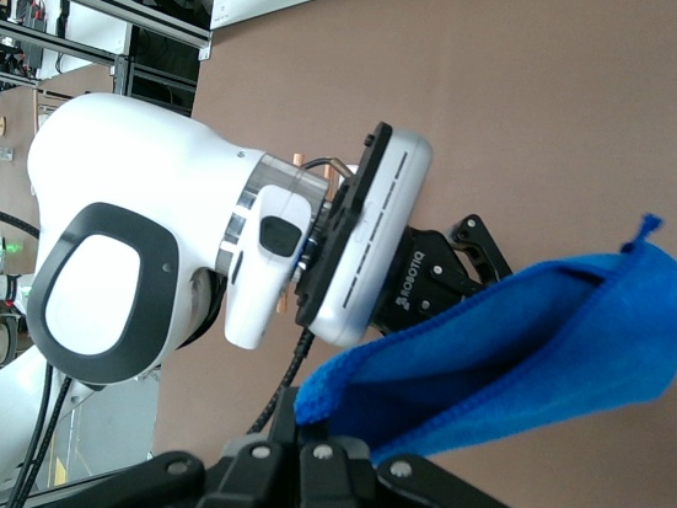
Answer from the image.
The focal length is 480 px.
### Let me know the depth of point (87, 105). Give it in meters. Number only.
0.288

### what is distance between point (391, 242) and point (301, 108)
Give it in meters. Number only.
0.728

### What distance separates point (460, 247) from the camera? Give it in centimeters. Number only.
32.5

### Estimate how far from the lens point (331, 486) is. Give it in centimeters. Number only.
10.3

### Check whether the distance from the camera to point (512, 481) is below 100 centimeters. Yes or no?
Yes

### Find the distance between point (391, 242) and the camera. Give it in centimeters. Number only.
26.6

